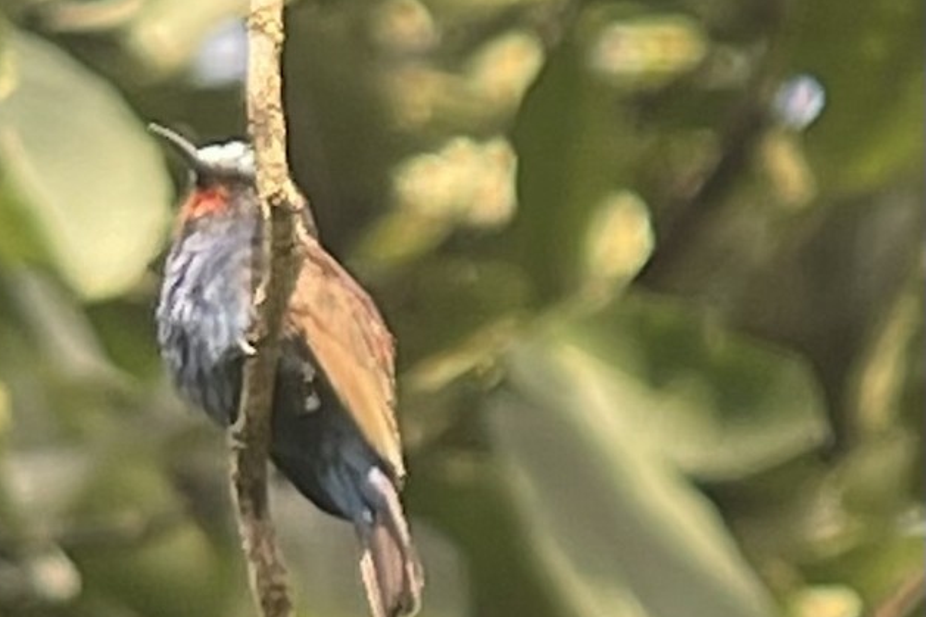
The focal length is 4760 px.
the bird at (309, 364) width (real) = 0.06 m
